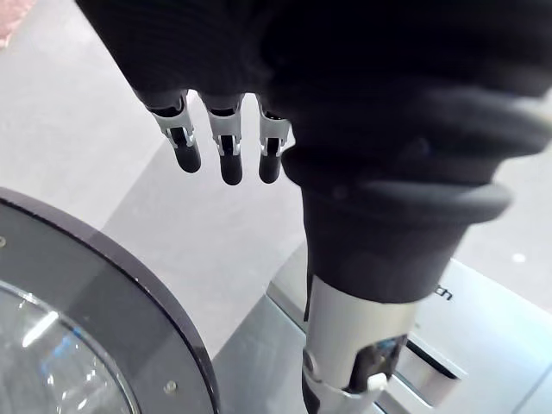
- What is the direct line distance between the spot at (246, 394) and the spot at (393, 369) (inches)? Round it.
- around 9 inches
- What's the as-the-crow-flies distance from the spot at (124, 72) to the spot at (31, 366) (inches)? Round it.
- around 6 inches
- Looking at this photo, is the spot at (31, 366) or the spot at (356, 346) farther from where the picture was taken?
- the spot at (31, 366)
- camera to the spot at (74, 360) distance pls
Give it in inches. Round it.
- around 6 inches
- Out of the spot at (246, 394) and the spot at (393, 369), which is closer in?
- the spot at (393, 369)
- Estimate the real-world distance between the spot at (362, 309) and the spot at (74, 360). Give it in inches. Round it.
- around 6 inches
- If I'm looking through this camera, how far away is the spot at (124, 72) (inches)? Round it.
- around 3 inches
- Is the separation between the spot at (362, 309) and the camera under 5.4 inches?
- yes
